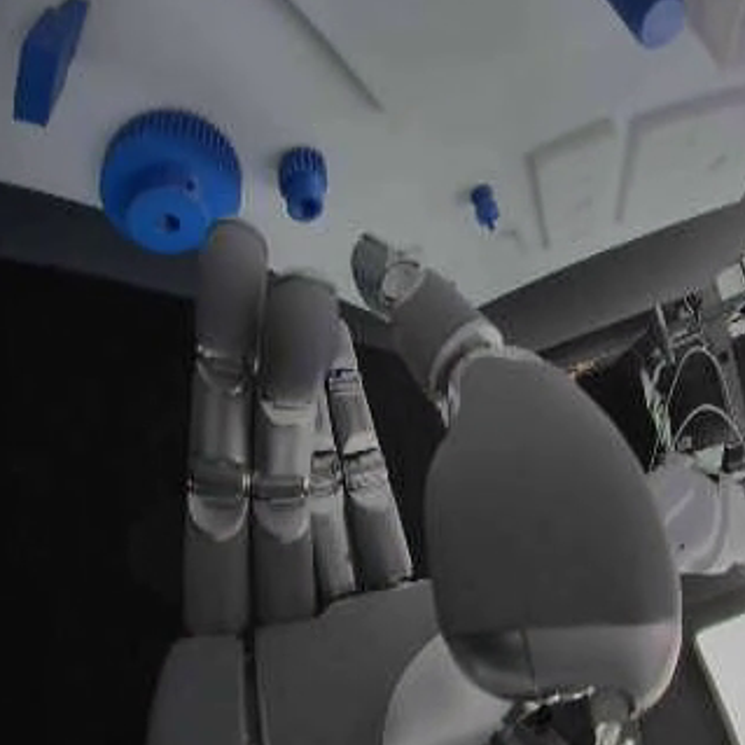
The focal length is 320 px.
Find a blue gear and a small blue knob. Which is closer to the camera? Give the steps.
Blue gear: pixel (166, 178), depth: about 8.2 cm
Small blue knob: pixel (302, 183), depth: about 11.1 cm
Compare the depths: 8.2 < 11.1
Closer: blue gear
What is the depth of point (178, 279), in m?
0.165
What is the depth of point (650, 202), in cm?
19.2
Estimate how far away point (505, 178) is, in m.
0.161
